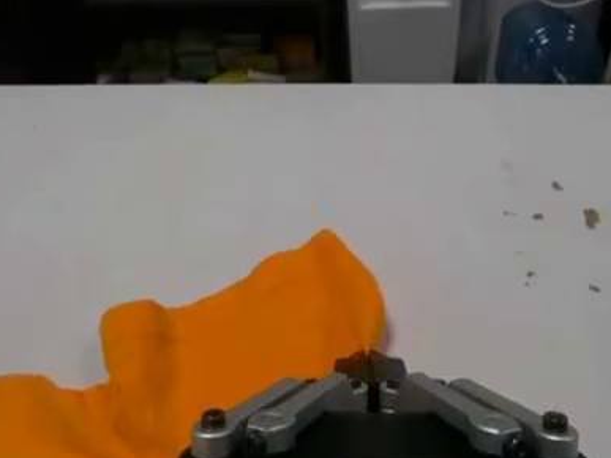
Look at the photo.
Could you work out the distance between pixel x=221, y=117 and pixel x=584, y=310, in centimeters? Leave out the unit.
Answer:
28.2
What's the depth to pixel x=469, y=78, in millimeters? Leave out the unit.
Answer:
1631
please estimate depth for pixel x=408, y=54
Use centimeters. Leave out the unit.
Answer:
141.6
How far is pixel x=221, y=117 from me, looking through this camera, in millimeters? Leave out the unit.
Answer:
401
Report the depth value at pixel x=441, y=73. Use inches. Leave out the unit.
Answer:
56.7
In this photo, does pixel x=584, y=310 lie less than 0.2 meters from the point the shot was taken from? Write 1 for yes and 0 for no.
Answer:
0
